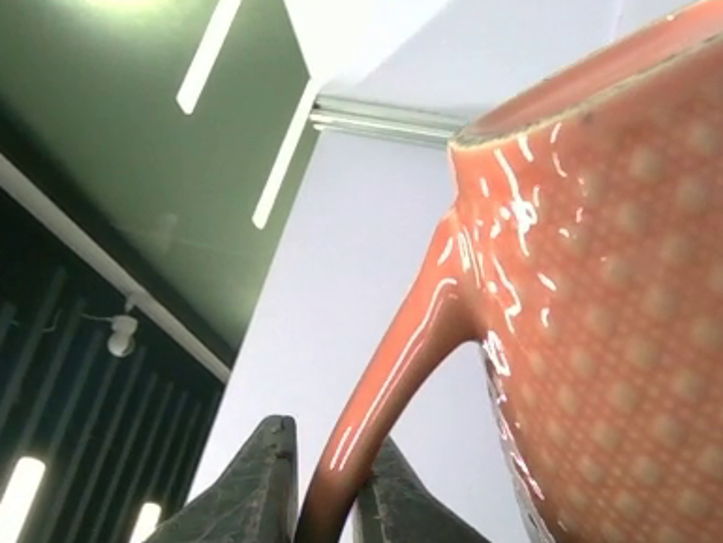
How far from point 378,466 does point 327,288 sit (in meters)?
0.806

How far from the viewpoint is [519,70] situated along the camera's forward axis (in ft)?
2.779

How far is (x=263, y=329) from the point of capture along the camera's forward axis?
2.984 feet

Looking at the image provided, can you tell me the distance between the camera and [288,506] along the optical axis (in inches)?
4.52

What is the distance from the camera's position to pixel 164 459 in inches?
109.20

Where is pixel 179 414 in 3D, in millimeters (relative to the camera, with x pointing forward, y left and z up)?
(2857, 653, -512)

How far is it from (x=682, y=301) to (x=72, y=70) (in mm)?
1699

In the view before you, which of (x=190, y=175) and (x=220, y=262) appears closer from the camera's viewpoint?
(x=190, y=175)

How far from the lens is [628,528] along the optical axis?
9.6cm

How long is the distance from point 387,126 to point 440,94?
0.081m

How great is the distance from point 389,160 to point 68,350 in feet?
5.222

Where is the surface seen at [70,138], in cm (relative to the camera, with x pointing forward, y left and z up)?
(178.0, 63.4, 28.8)

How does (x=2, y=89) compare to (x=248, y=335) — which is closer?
(x=248, y=335)

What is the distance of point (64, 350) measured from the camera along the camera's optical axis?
225.0 centimetres

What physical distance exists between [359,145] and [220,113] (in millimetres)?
958

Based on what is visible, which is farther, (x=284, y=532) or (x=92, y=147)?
(x=92, y=147)

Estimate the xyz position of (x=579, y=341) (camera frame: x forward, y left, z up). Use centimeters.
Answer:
(9.3, -2.5, -0.8)

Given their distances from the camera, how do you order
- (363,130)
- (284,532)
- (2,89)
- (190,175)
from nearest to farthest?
1. (284,532)
2. (363,130)
3. (2,89)
4. (190,175)

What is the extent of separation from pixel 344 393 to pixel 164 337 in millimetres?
1848

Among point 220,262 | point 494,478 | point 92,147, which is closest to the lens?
point 494,478

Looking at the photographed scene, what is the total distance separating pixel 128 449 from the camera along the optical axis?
2.578m

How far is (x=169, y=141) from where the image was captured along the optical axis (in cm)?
189.1

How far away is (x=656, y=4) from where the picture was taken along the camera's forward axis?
721 millimetres
